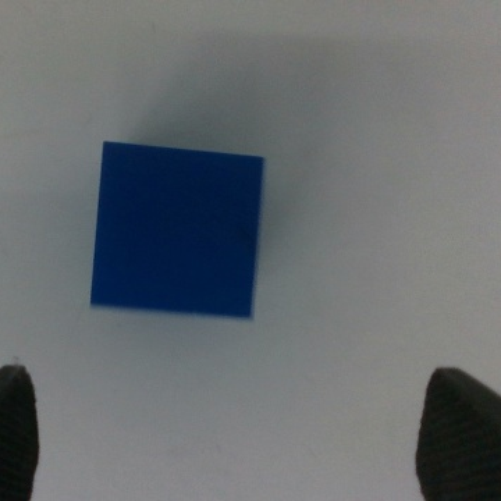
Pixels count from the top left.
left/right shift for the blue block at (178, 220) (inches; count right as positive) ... -0.4
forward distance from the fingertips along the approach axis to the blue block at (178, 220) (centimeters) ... 7.8
